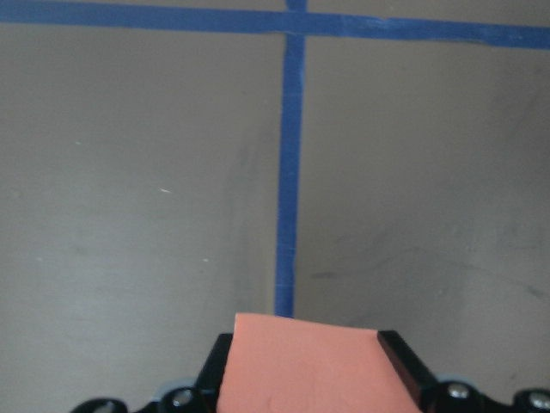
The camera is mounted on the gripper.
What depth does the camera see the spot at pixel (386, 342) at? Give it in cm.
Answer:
about 14.6 cm
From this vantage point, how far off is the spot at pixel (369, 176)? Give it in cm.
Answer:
about 19.8 cm
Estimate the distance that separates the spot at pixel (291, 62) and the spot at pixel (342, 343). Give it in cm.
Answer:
about 12.7 cm
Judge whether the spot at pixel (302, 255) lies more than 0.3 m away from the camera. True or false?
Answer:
false
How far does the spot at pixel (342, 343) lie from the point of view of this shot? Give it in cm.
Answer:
about 15.3 cm
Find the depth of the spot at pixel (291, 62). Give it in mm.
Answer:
about 189 mm
